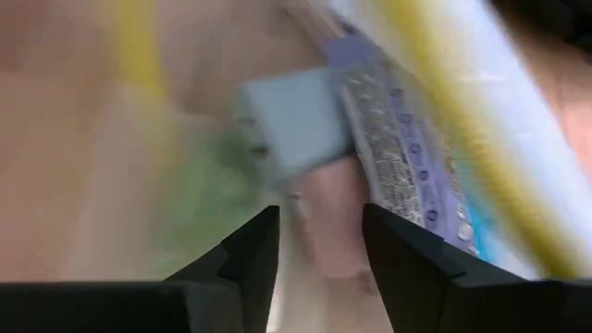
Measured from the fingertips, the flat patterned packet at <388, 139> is 38 millimeters away.
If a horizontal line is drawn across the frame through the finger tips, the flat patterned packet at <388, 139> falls above it.
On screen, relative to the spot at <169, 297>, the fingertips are higher.
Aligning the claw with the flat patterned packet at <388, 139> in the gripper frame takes 24 millimeters right and 26 millimeters up.
